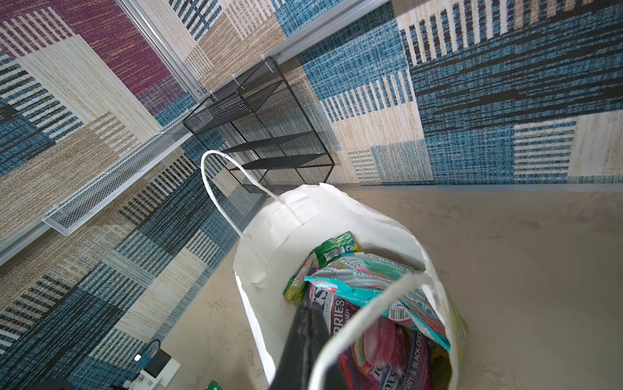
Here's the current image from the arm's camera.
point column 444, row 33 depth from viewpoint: 34.2 cm
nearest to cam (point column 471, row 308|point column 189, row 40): Point column 471, row 308
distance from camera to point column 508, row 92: 35.1 cm
